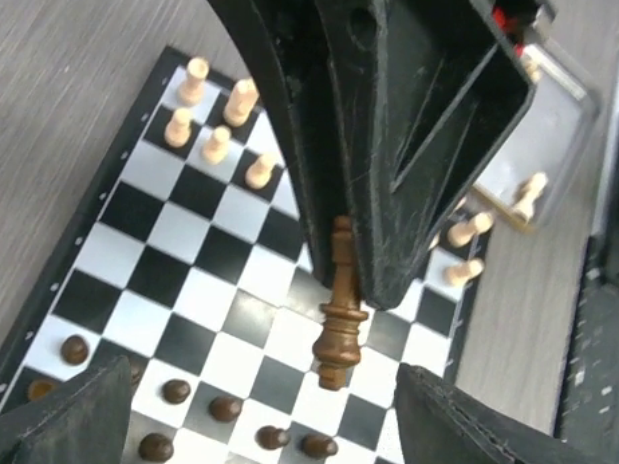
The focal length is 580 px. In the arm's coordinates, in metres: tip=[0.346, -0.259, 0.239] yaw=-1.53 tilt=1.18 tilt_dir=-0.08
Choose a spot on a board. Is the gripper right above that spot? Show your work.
Board: pixel (177, 282)
Going straight down, the gripper lands at: (161, 428)
Gap right in the image ≈ 0.005 m
Gap up in the image ≈ 0.089 m
Image right, in the arm's axes = (cos(yaw), sin(yaw)) = (cos(-1.53), sin(-1.53)) = (0.041, -0.999)
Image up, in the arm's axes = (-sin(yaw), cos(yaw)) = (0.999, 0.041)
Move = gap right × image right + gap up × image up = 0.005 × (0.041, -0.999) + 0.089 × (0.999, 0.041) = (0.089, -0.001) m
Target = tip + move = (0.346, -0.259) + (0.089, -0.001) = (0.435, -0.260) m
Distance to move = √(0.089² + (-0.001)²) = 0.089 m
Lined up (within 0.02 m)? 0.089 ≥ 0.02, so no
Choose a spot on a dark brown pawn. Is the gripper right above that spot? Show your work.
Dark brown pawn: pixel (154, 449)
Going straight down, the gripper lands at: (161, 428)
Gap right in the image ≈ -0.004 m
Gap up in the image ≈ -0.013 m
Image right, in the arm's axes = (cos(yaw), sin(yaw)) = (cos(-1.53), sin(-1.53)) = (0.041, -0.999)
Image up, in the arm's axes = (-sin(yaw), cos(yaw)) = (0.999, 0.041)
Move = gap right × image right + gap up × image up = -0.004 × (0.041, -0.999) + (-0.013) × (0.999, 0.041) = (-0.013, 0.003) m
Target = tip + move = (0.346, -0.259) + (-0.013, 0.003) = (0.333, -0.256) m
Distance to move = √((-0.013)² + 0.003²) = 0.013 m
Lined up (within 0.02 m)? 0.013 < 0.02, so yes
